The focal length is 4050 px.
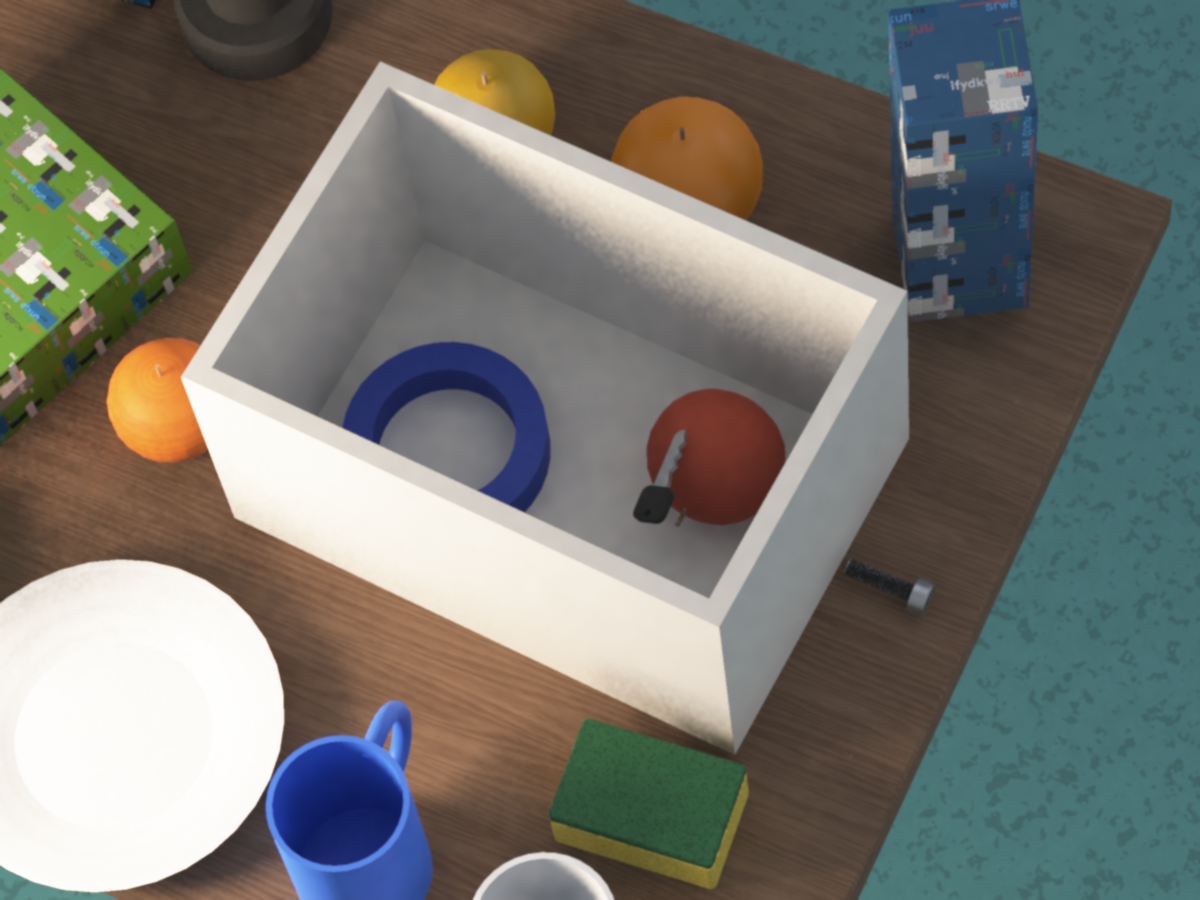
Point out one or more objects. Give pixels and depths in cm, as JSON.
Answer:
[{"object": "plate", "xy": [129, 724], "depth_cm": 210.5}, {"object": "bolt", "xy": [894, 585], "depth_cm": 209.6}]

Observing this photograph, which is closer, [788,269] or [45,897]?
[788,269]

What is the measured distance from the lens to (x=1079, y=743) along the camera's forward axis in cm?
303.1

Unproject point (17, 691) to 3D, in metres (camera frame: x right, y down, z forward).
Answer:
(-0.304, 0.126, 2.115)

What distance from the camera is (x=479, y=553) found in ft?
6.580

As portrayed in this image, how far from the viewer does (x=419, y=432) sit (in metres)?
2.165

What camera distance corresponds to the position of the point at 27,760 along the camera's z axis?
2.100 metres

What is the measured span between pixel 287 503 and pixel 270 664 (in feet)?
0.275

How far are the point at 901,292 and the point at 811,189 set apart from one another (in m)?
0.233

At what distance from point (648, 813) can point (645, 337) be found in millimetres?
285

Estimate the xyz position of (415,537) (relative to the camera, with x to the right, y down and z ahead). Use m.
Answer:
(-0.093, 0.044, 2.034)

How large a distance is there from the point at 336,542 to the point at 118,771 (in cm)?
16.3

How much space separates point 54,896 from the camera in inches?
119.69

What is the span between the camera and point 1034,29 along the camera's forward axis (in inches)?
129.76

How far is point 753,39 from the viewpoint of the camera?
3.312 metres

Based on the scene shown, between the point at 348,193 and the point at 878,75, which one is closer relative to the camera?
the point at 348,193

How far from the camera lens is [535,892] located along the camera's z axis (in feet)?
6.501

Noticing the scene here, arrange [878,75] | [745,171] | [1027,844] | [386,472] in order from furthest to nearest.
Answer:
[878,75], [1027,844], [745,171], [386,472]
